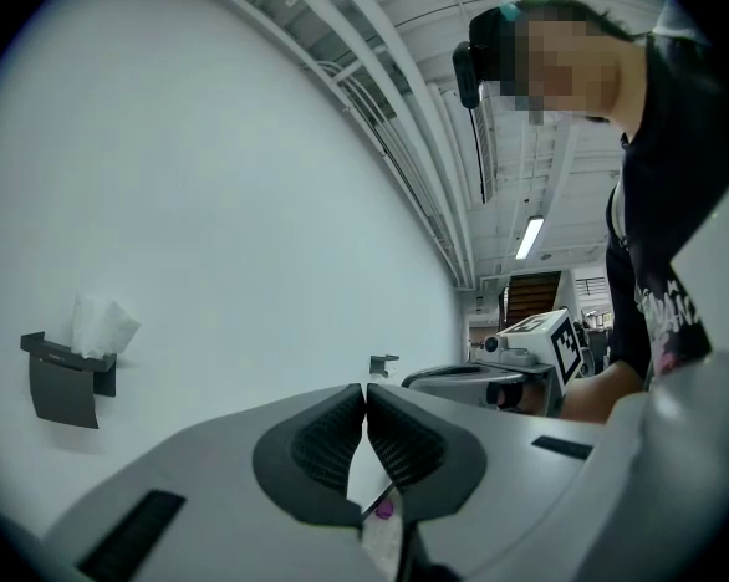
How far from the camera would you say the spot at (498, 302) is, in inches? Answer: 157.8 in.
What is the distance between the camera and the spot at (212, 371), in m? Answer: 0.361 m.
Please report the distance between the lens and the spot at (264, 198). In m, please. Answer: 0.526 m.
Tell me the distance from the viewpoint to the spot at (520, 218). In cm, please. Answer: 222.1 cm.
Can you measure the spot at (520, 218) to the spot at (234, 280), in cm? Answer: 336.4 cm.
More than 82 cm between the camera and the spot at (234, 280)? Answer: No.
